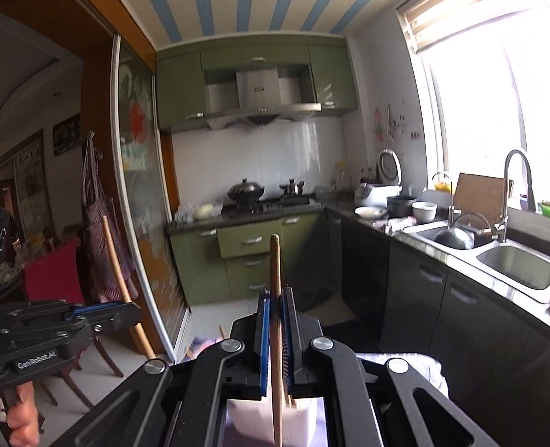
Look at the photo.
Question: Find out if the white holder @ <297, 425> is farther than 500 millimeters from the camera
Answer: No.

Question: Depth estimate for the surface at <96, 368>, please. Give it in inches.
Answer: It's 48.4 inches away.

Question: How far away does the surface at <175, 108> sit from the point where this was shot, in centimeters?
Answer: 179.0 centimeters, roughly.

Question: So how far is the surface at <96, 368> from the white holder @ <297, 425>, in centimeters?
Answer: Somewhere around 188.7 centimeters.

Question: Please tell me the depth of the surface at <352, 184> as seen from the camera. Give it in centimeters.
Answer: Somewhere near 242.6 centimeters.

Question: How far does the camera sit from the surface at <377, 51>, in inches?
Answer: Somewhere near 61.1 inches.

